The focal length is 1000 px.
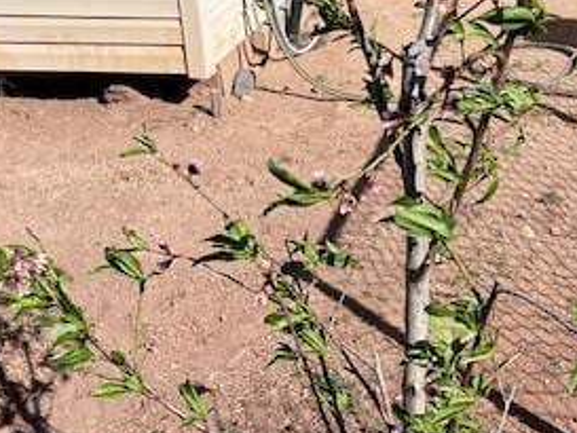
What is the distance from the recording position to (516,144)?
1634 mm

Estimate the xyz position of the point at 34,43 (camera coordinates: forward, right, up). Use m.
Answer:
(5.66, -1.42, 0.98)

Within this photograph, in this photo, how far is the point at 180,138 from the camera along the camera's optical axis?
5455 mm

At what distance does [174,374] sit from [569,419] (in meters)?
1.34

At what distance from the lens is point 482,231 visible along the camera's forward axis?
4.27m

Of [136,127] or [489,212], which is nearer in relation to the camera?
[489,212]

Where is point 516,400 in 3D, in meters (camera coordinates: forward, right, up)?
(3.21, 0.74, -0.59)

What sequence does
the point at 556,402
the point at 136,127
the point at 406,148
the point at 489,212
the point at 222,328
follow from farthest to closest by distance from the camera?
1. the point at 136,127
2. the point at 489,212
3. the point at 222,328
4. the point at 556,402
5. the point at 406,148

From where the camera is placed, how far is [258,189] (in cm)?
485

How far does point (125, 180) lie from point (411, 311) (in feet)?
11.6

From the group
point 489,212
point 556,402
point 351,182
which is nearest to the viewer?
point 351,182

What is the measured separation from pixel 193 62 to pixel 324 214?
1.36m

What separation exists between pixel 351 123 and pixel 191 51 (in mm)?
963

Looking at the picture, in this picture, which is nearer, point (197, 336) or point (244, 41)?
point (197, 336)

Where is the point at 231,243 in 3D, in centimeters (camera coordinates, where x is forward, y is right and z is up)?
(157, -9, -4)

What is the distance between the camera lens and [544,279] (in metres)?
3.88

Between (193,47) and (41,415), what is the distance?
2.53 metres

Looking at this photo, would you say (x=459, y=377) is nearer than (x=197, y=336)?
Yes

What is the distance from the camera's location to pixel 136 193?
4.85 m

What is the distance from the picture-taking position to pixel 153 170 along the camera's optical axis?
16.6 ft

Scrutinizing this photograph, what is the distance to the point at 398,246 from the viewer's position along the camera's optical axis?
4195mm

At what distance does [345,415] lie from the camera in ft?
10.3

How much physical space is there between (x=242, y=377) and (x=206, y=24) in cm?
249
